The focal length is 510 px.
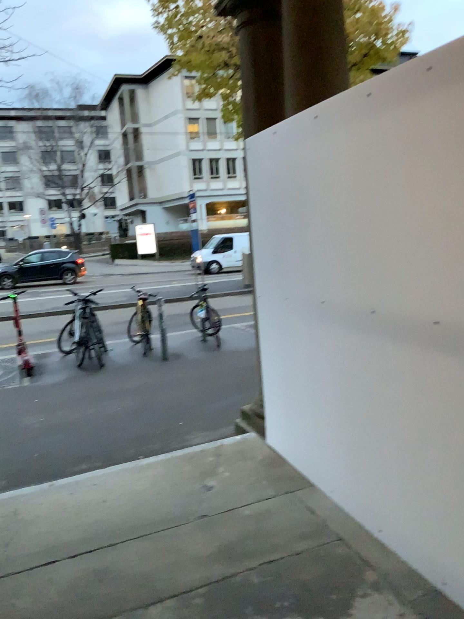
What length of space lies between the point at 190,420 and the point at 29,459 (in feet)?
4.60

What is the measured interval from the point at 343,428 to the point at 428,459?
0.64 m

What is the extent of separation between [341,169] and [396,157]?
1.36ft

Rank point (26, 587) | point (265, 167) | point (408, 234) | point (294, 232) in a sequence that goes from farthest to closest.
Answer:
point (265, 167)
point (294, 232)
point (26, 587)
point (408, 234)

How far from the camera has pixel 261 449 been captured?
3.52 meters

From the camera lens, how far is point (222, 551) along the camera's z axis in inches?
95.7

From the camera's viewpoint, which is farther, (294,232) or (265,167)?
(265,167)

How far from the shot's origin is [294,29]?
129 inches

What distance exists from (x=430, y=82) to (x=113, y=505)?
8.64 feet

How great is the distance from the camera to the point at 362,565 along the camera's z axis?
225cm

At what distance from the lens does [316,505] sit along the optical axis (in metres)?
2.76

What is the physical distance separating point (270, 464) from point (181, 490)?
61cm

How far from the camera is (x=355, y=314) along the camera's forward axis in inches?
98.8

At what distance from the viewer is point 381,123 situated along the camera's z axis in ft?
7.05

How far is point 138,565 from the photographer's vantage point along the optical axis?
238 cm

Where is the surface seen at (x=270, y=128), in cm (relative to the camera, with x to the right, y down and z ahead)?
(25, -108, 317)

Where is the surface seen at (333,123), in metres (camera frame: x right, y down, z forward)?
(0.50, -0.87, 2.49)

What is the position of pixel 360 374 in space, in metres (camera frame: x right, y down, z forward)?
(0.64, 0.35, 2.52)

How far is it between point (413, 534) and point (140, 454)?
2518 millimetres

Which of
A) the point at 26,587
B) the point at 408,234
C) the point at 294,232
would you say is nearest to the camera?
the point at 408,234

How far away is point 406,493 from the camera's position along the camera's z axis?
2.27m

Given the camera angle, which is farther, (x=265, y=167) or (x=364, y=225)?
(x=265, y=167)

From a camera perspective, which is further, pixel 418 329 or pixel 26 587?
pixel 26 587
